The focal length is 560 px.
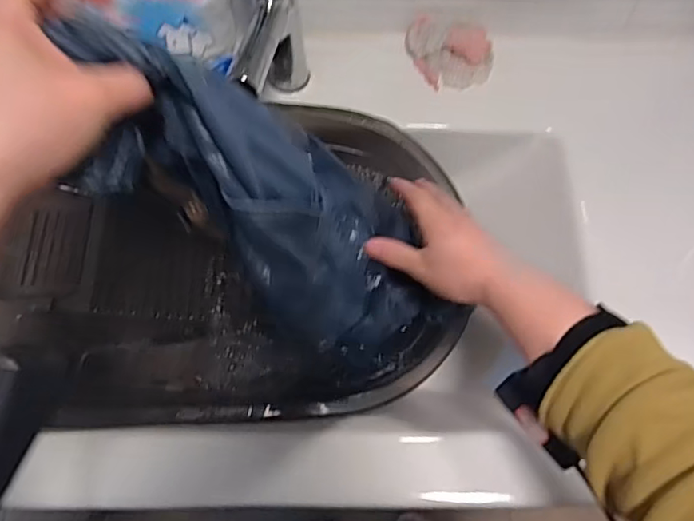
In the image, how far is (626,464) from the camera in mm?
298

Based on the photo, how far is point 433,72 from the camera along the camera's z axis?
2.039ft

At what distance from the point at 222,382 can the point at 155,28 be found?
1.203 feet

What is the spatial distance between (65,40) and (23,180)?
0.08 metres

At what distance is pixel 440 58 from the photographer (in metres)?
0.63

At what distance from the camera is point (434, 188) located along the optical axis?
1.663 ft

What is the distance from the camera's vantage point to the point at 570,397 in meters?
0.33

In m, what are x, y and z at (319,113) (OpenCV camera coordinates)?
(-0.029, -0.159, 0.598)

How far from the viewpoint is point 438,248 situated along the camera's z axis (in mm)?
427

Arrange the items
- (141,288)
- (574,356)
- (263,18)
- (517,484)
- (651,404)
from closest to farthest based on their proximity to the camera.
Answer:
(651,404) < (574,356) < (517,484) < (263,18) < (141,288)

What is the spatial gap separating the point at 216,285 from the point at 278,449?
0.20 metres

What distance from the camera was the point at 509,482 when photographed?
464mm

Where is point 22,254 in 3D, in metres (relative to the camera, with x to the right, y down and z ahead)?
(-0.306, -0.007, 0.556)

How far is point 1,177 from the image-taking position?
0.807ft

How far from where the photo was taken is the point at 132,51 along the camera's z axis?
288mm

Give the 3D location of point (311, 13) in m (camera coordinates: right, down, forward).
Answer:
(-0.040, -0.287, 0.635)

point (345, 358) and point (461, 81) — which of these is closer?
point (345, 358)

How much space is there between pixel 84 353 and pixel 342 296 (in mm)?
320

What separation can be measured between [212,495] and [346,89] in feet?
1.55

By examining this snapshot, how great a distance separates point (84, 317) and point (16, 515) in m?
0.72

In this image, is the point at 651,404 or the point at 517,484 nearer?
the point at 651,404

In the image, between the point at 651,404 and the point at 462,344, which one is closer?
the point at 651,404

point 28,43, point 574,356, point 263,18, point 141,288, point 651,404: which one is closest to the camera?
point 28,43
